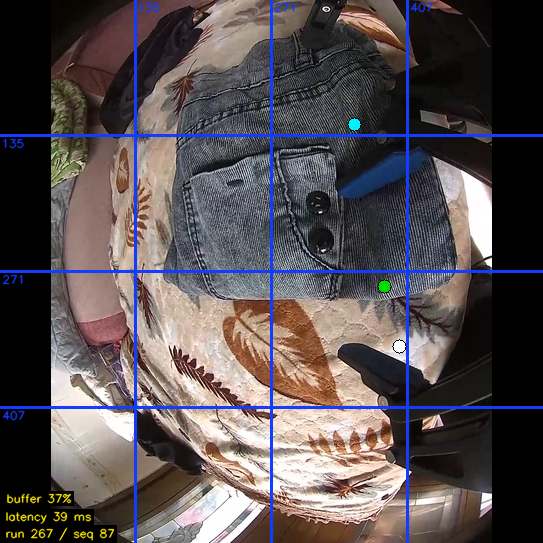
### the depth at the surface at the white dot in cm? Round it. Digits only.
14

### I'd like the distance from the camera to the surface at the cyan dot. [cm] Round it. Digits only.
9

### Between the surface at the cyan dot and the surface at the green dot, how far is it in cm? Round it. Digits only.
9

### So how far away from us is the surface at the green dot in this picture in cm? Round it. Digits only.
11

